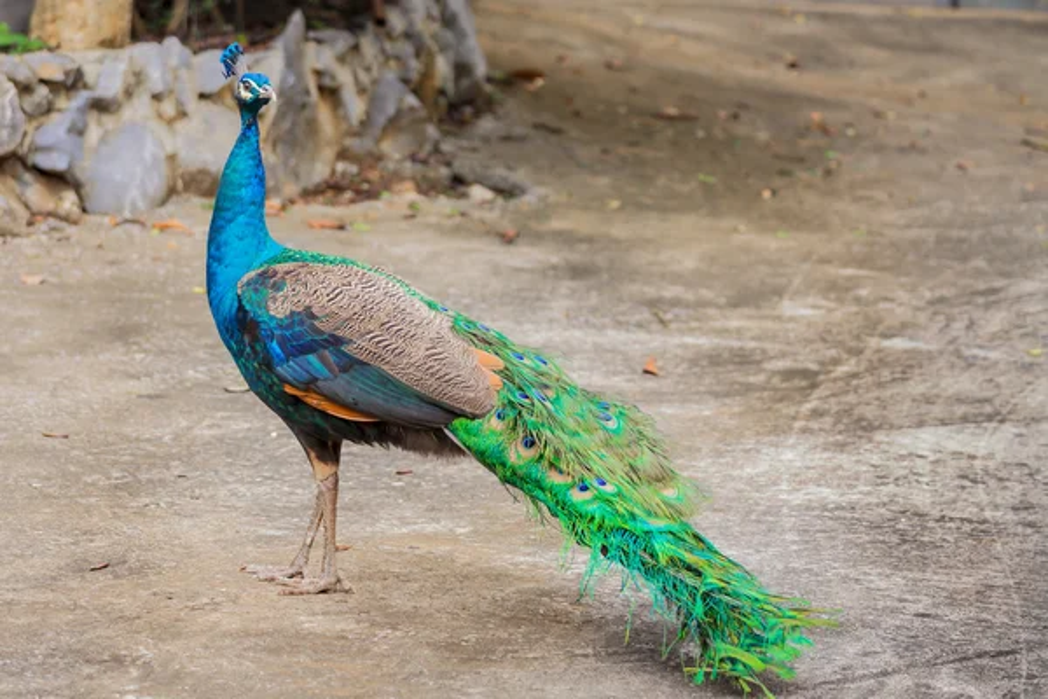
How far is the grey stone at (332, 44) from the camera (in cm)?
1158.6
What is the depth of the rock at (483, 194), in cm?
1137.1
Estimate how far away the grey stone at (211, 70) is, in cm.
1048.4
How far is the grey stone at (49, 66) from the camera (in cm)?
963.7
